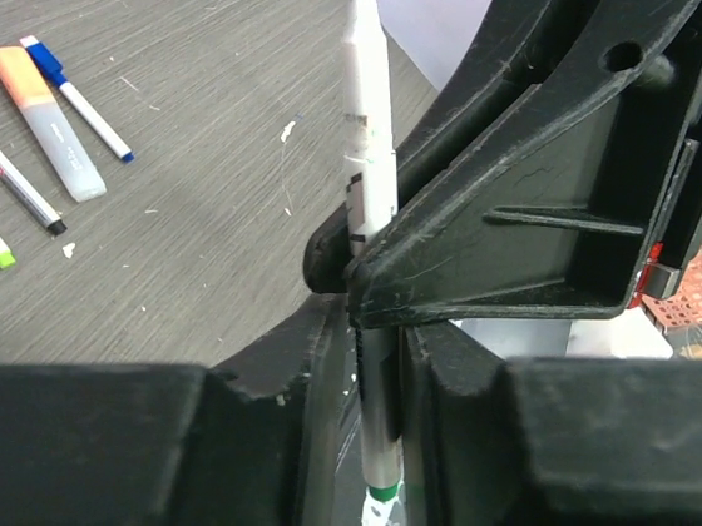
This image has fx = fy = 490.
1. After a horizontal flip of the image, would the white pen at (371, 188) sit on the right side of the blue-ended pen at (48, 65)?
no
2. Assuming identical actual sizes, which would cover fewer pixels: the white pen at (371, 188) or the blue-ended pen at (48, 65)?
the blue-ended pen
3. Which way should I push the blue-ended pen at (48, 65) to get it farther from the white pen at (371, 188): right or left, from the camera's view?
left
